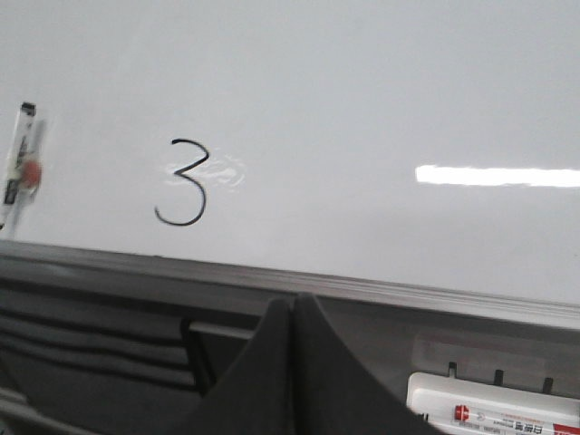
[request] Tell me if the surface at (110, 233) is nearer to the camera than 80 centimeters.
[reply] Yes
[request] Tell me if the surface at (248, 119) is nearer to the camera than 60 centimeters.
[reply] Yes
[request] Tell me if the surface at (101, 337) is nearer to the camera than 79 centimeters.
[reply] Yes
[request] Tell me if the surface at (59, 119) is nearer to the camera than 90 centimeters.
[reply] Yes
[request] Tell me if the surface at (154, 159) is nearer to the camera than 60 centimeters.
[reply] Yes
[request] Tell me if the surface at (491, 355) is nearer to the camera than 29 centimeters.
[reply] No
